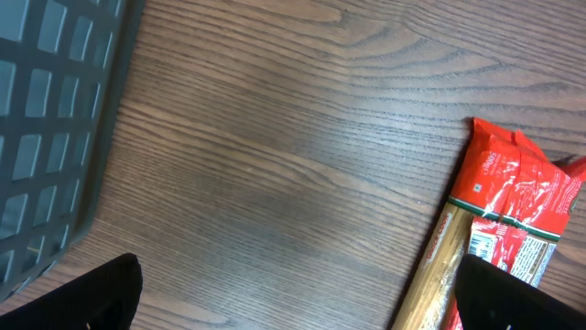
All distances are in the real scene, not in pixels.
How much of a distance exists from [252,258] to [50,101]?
0.181 m

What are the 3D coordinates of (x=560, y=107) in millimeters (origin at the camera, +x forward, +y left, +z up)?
(235, -213, 46)

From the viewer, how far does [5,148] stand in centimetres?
14.5

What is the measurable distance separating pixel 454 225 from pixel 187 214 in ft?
0.719

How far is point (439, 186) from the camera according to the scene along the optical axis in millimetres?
246

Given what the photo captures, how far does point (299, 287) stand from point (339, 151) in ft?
0.406

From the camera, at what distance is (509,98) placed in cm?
23.7

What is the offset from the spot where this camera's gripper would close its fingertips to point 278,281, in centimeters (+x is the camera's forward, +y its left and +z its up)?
(16.7, 1.3, -6.9)

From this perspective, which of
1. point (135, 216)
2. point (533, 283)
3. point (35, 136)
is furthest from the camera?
point (135, 216)

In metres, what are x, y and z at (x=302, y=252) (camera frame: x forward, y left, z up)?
(0.258, -0.007, -0.075)

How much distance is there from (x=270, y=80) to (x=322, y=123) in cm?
5.6

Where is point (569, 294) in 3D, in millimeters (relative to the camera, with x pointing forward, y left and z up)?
(249, -232, -109)

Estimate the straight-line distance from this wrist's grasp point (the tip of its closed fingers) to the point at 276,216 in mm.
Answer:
162

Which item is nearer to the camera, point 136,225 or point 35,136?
point 35,136

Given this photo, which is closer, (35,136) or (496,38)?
(35,136)

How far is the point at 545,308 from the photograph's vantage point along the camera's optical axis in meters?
0.062

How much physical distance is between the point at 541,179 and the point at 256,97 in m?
0.221

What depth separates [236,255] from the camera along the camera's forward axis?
26.2 cm

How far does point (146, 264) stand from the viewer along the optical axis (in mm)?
267

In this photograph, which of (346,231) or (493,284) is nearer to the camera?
(493,284)

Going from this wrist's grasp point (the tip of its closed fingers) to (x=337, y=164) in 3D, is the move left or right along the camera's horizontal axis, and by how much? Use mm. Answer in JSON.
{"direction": "right", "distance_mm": 37}

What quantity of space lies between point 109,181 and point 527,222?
13.19 inches

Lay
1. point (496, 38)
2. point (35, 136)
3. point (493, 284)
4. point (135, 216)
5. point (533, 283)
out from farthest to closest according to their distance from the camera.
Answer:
1. point (135, 216)
2. point (496, 38)
3. point (533, 283)
4. point (35, 136)
5. point (493, 284)

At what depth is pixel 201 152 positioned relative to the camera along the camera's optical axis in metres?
0.254

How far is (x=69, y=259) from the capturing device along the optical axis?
27.1 centimetres

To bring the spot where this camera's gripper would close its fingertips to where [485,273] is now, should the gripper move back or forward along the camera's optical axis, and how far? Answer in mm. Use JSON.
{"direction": "back", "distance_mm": 17}

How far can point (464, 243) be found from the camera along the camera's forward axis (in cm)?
21.9
